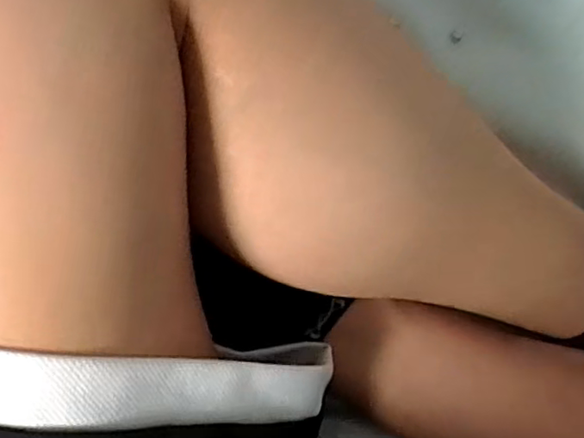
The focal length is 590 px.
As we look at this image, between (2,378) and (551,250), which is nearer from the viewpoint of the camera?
(2,378)

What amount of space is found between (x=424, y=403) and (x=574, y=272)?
0.103m

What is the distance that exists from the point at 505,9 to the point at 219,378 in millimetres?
263

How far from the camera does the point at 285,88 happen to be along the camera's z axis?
0.202 metres

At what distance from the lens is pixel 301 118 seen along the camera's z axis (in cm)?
20.7

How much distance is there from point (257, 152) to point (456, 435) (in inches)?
7.25

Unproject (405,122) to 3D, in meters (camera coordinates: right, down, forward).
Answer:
(0.045, -0.038, 0.232)

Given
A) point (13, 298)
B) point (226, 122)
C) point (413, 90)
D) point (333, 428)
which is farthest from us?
point (333, 428)

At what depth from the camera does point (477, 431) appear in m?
0.291

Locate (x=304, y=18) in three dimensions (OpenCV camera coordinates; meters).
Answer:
(0.004, -0.068, 0.204)

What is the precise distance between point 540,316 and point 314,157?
0.546ft

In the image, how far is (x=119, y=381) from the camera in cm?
20.8

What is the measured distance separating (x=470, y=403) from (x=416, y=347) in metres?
0.038

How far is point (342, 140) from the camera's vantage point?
0.714ft

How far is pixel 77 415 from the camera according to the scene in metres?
0.203

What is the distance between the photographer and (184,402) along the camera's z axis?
0.740 ft

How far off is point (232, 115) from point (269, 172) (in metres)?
0.024

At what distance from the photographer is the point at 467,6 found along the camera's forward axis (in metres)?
0.338

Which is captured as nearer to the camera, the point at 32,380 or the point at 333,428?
the point at 32,380

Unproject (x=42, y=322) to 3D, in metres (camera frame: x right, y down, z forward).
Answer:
(-0.079, 0.033, 0.190)

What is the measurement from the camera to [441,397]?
292mm

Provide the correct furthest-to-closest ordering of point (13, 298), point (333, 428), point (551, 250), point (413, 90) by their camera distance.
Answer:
1. point (333, 428)
2. point (551, 250)
3. point (413, 90)
4. point (13, 298)

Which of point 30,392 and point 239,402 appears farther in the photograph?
point 239,402
